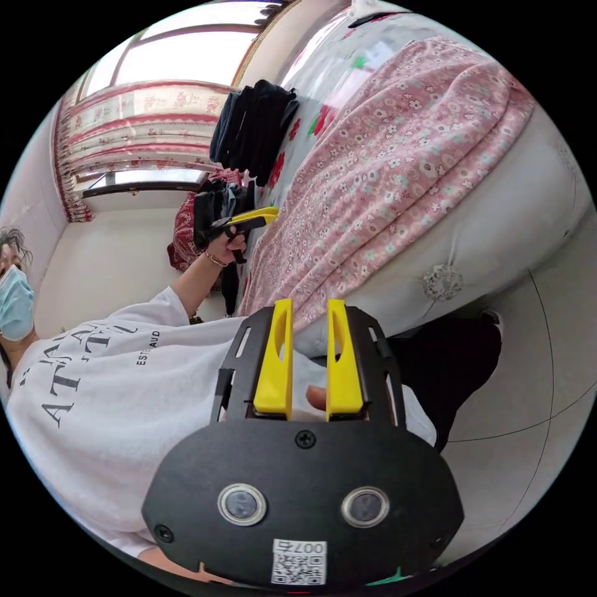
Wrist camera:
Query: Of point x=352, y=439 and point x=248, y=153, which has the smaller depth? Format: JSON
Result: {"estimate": "point x=352, y=439"}
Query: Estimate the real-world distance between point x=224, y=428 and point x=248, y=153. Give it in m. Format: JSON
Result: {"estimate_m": 0.783}
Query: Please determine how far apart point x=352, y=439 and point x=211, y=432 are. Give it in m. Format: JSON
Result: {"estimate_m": 0.046}
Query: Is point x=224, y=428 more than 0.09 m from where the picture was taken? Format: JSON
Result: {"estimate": false}
